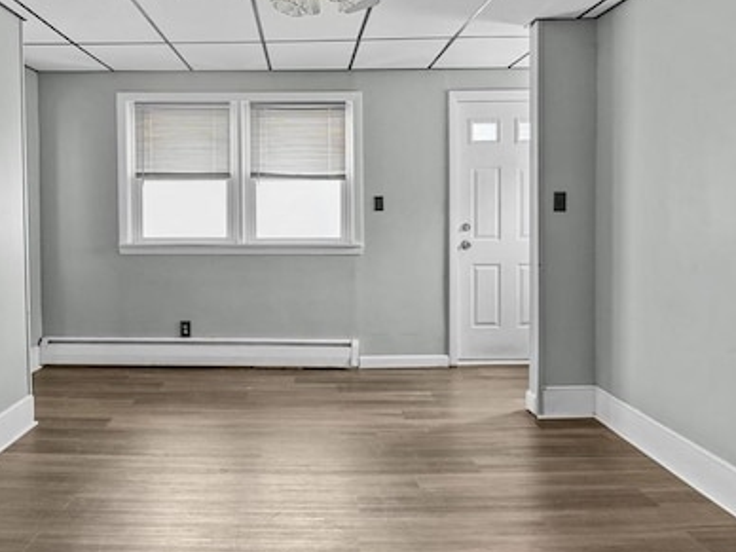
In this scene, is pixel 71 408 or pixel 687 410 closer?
pixel 687 410

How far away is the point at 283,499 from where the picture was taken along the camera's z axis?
2930 mm

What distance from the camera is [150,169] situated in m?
5.13

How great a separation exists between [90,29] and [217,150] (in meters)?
1.59

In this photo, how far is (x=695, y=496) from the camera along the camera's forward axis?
10.4 ft

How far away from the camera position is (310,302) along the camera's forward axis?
530 centimetres

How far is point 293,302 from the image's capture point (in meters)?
5.29

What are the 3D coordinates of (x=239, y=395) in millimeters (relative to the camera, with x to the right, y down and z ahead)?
(-917, 838, 4527)

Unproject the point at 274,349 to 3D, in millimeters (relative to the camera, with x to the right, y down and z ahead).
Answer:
(-788, 602, 5276)

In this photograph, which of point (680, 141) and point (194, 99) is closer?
point (680, 141)

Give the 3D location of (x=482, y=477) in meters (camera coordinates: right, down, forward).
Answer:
(0.54, 0.97, 3.29)

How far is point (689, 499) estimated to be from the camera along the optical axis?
3132mm

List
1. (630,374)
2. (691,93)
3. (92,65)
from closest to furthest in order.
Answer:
(691,93) < (630,374) < (92,65)

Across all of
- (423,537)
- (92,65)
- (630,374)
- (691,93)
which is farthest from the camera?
(92,65)

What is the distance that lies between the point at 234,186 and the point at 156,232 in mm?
766

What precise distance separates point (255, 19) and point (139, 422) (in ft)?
8.38

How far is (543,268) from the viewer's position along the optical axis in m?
4.14

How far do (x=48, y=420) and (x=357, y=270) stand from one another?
101 inches

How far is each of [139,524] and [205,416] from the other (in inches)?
55.7

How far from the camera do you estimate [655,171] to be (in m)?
3.52

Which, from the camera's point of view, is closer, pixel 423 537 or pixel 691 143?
pixel 423 537

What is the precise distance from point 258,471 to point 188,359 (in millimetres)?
2226

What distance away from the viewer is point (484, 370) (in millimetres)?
5330
